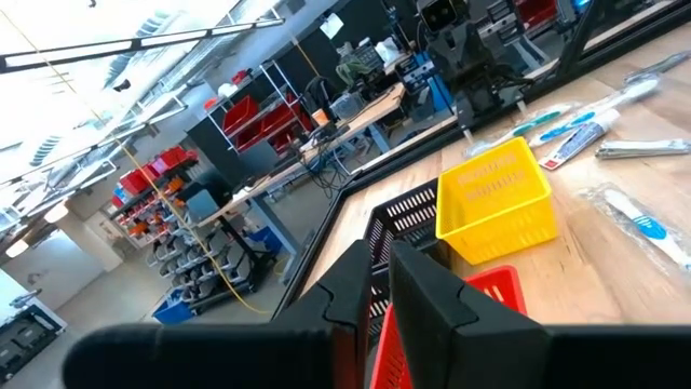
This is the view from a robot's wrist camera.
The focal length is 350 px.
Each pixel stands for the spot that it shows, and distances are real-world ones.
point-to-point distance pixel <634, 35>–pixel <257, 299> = 2.98 m
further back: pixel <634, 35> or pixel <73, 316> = pixel <73, 316>
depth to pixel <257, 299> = 3.02 m
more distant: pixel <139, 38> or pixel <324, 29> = pixel <324, 29>
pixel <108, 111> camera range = 4.25 m
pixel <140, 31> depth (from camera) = 3.57 m
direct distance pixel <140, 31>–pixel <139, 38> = 0.16 m
